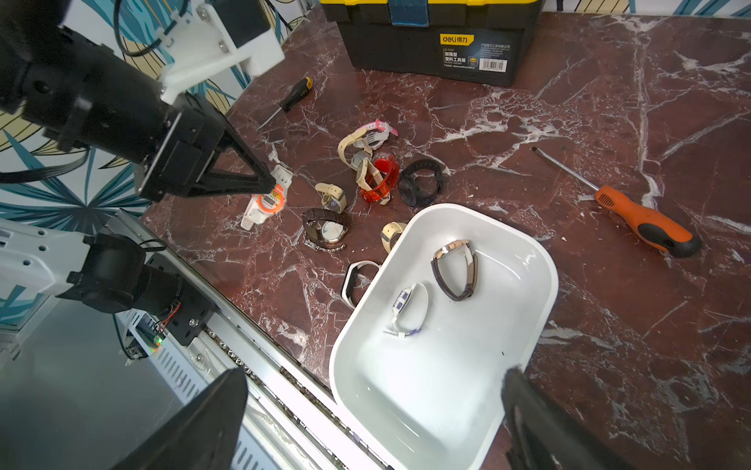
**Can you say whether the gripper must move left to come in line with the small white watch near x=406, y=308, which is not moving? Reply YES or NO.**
NO

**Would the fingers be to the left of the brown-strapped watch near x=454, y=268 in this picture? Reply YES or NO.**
YES

